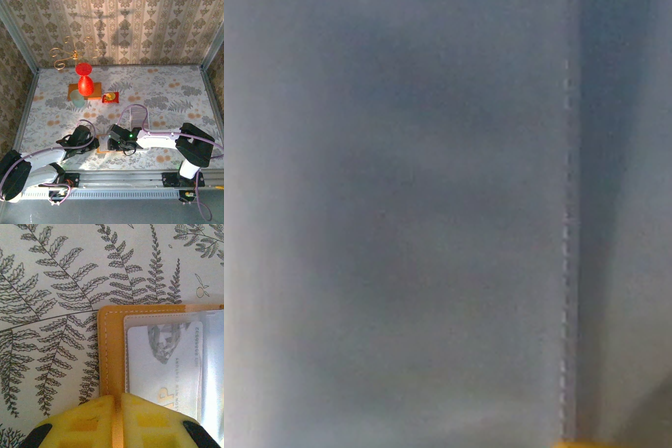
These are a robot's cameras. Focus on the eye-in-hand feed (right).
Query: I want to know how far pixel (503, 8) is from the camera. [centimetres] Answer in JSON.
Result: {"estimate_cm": 8.3}
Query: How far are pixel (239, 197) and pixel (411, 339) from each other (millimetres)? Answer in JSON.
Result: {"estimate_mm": 28}
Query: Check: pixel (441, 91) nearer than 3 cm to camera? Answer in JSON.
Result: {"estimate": false}
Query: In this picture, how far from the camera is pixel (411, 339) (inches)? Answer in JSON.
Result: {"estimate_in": 3.7}
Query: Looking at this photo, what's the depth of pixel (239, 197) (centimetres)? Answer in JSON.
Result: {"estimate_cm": 9.4}
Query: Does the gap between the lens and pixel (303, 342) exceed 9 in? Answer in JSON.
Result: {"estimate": false}
